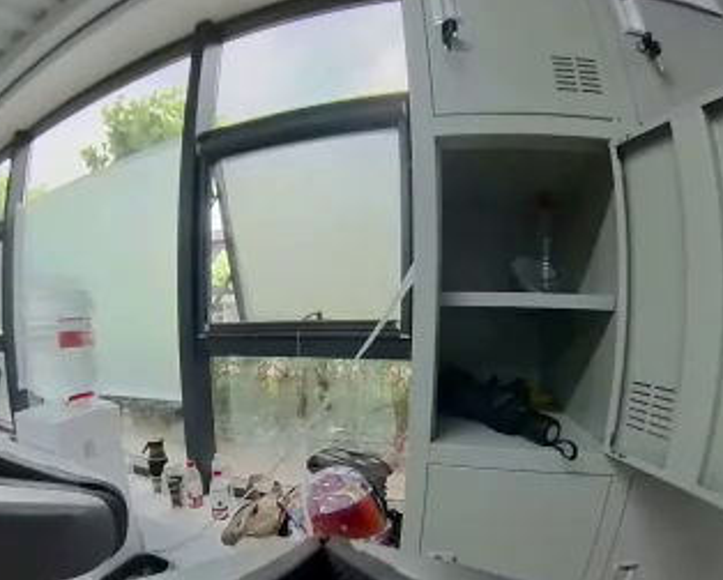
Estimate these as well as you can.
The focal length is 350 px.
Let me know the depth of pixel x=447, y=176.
0.62 m

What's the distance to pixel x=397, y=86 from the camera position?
1.32 m

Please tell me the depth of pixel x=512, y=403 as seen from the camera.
0.49 m

